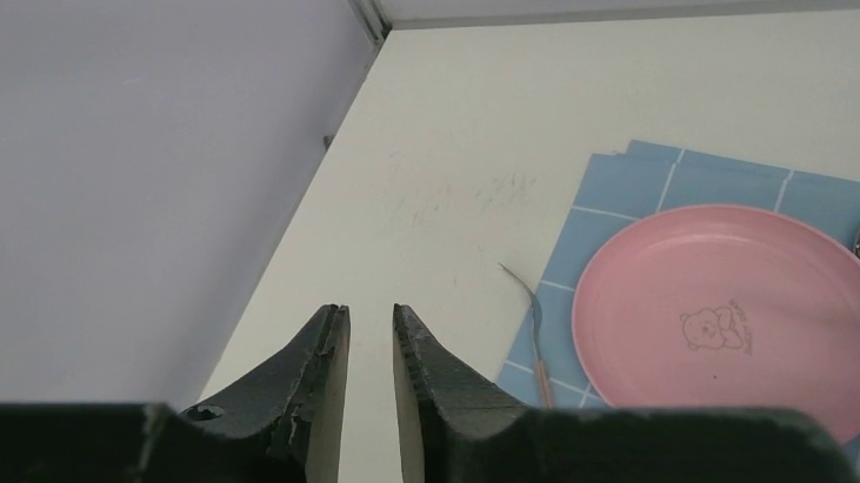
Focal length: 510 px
Q: For the next grasp on the blue cloth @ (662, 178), shift left or shift right?
A: right
Q: Looking at this frame, how far are the fingertips from the pink plate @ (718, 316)? Measure in centimetres. Digits only.
A: 36.9
Q: Robot, how far forward along the gripper's pointing direction is the blue cloth from your fingertips? Measure in centimetres. Digits only.
A: 27.8
